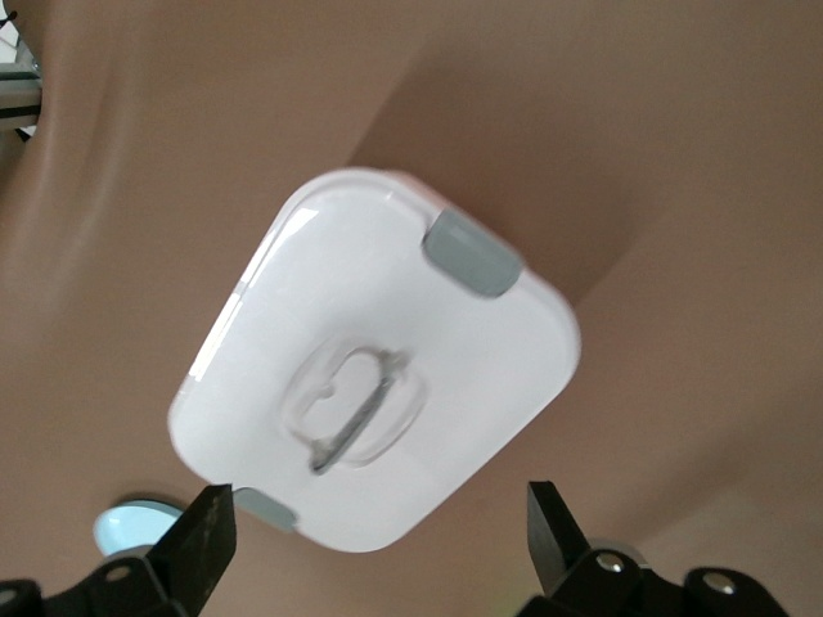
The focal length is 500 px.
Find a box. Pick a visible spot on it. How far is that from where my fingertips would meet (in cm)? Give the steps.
Where the fingertips would meet: pixel (381, 491), depth ≈ 16.4 cm
Box: pixel (423, 321), depth ≈ 35.2 cm
Ahead = object depth - fingertip depth = 35.2 - 16.4 = 18.8 cm
Right of the fingertips ≈ 1.7 cm
Down from the fingertips ≈ -5.2 cm
Total distance = √(ahead² + right² + down²) = √(18.8² + 1.7² + (-5.2)²) = 19.6 cm
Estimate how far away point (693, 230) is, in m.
0.451
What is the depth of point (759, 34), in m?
0.378
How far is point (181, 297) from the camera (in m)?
0.552
